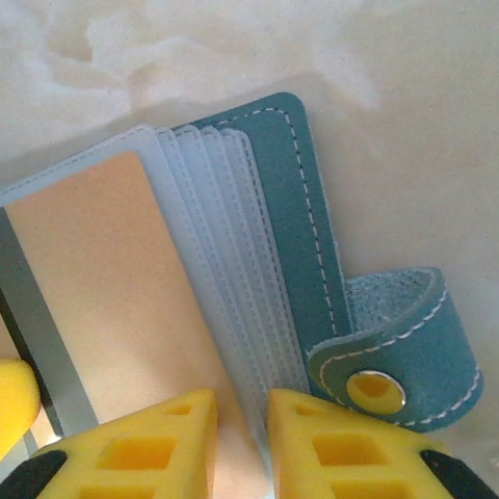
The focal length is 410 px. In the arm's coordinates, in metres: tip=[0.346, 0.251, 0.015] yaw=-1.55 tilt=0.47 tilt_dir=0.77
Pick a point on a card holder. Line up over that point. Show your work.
Card holder: pixel (287, 203)
Spot straight below the gripper: (246, 408)
Offset right in the image ≈ 0.009 m
Offset up in the image ≈ 0.047 m
Image right, in the arm's axes = (cos(yaw), sin(yaw)) = (cos(-1.55), sin(-1.55)) = (0.021, -1.000)
Image up, in the arm's axes = (-sin(yaw), cos(yaw)) = (1.000, 0.021)
Move = offset right * image right + offset up * image up = 0.009 * (0.021, -1.000) + 0.047 * (1.000, 0.021) = (0.047, -0.008) m
Goal = tip + move = (0.346, 0.251) + (0.047, -0.008) = (0.393, 0.243) m
Distance to move = sqrt(0.047^2 + (-0.008)^2) = 0.048 m
Lined up before the move (within 0.02 m)? 0.048 >= 0.02, so no
